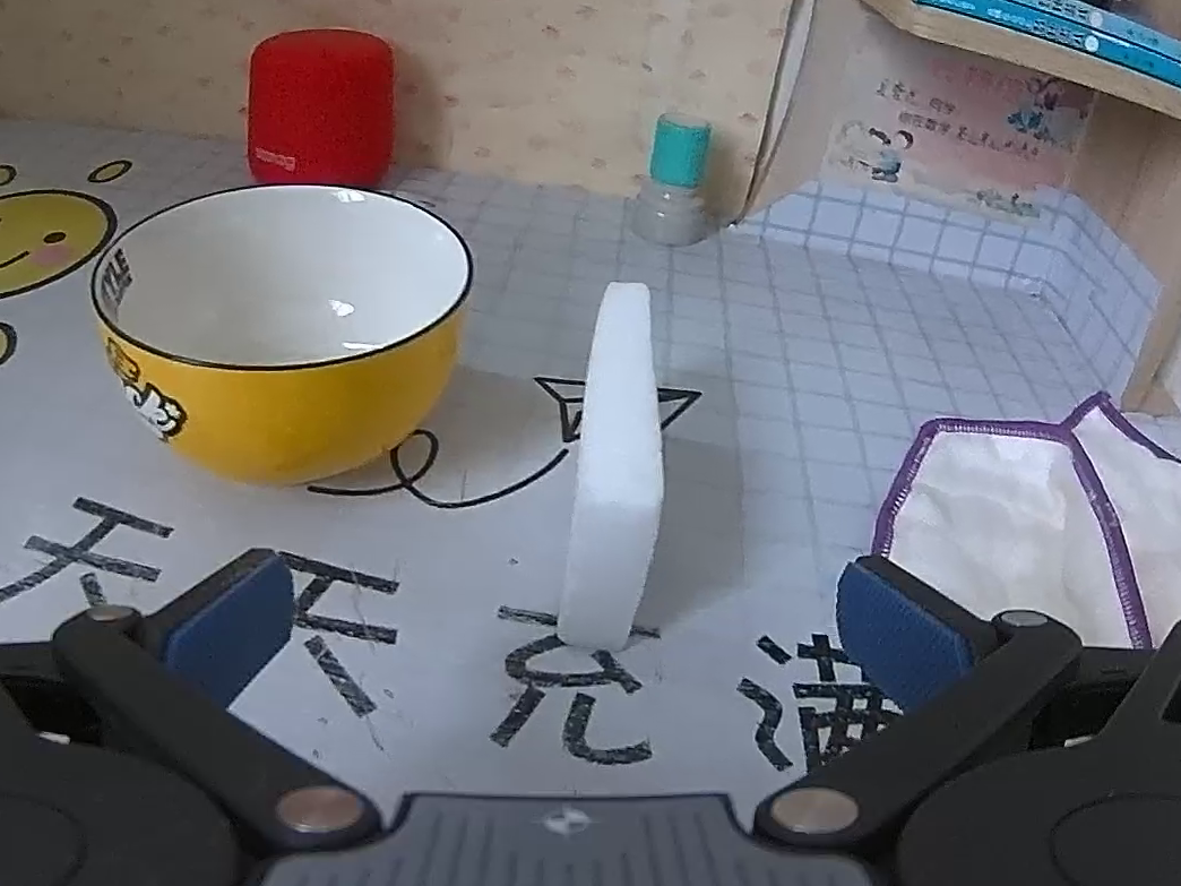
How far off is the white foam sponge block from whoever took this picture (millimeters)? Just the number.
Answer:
198
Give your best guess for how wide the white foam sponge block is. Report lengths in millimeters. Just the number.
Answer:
19
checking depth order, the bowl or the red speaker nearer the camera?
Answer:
bowl
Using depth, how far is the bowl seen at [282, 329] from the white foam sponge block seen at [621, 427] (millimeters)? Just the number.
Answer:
136
